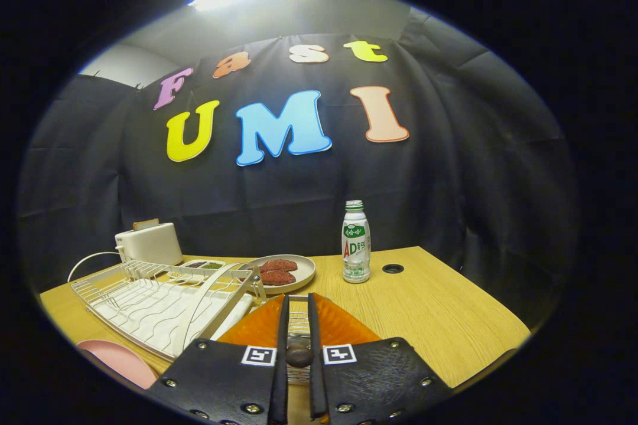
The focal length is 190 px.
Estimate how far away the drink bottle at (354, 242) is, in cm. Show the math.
True size ~ 6.0 cm
Edge pixels: (341, 242), (370, 242)
Size in pixels = 370 - 341 = 29 px
Distance = focal length * true size / size in pixels = 190 * 6.0 / 29 = 39.3 cm
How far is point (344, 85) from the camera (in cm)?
54.6
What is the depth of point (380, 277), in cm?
40.1
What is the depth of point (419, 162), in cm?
54.5
